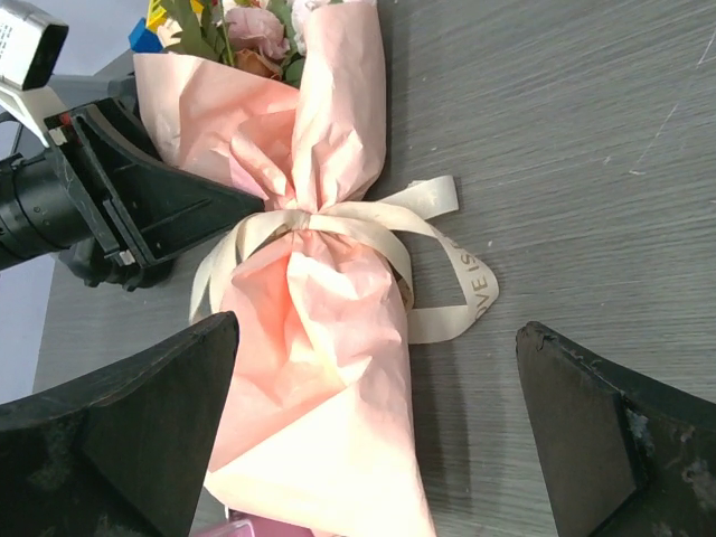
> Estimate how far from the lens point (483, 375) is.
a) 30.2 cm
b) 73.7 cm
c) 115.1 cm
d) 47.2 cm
a
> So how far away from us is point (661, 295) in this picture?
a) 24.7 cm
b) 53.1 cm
a
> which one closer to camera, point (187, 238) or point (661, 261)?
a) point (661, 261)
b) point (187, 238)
a
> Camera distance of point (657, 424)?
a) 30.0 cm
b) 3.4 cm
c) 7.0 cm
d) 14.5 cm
c
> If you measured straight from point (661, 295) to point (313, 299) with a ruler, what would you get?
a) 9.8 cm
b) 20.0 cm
b
